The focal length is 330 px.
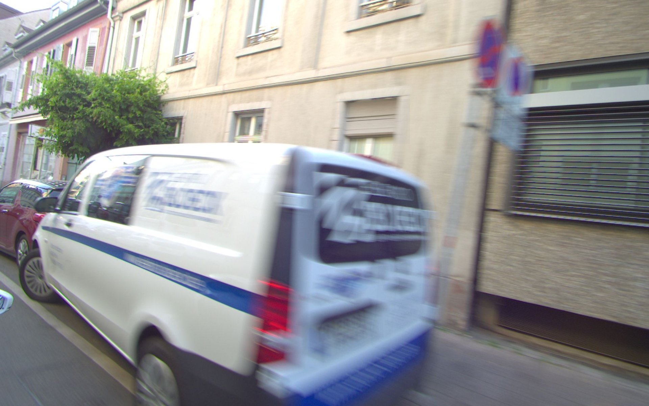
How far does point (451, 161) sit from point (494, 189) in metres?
0.75

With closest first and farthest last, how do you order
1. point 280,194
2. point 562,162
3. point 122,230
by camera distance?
1. point 280,194
2. point 122,230
3. point 562,162

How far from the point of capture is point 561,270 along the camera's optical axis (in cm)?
423

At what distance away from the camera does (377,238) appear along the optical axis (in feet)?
6.46

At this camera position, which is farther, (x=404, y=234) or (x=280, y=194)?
(x=404, y=234)

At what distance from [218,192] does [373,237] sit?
0.93m

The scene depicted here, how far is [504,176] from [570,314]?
195 cm

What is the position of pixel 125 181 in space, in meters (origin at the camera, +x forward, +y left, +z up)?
(2.67, 1.61, 0.23)

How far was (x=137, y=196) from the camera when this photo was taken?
8.08 feet

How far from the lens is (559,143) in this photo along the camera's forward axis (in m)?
4.56

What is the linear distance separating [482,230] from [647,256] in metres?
1.79

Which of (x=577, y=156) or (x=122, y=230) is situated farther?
(x=577, y=156)

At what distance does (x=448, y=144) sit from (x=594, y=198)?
1943 millimetres

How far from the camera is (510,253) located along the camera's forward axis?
4544 mm

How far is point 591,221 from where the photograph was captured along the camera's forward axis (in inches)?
158

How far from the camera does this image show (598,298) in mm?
3977

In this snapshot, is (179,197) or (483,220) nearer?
(179,197)

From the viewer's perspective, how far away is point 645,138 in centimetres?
384

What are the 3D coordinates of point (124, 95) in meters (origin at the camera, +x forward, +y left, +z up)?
(8.60, 5.18, 2.88)

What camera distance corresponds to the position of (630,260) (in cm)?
387

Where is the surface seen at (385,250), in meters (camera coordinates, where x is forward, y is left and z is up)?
(2.02, -0.36, -0.22)

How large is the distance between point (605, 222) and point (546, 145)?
1122 mm

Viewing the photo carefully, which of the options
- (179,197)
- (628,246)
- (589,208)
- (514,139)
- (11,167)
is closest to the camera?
(179,197)
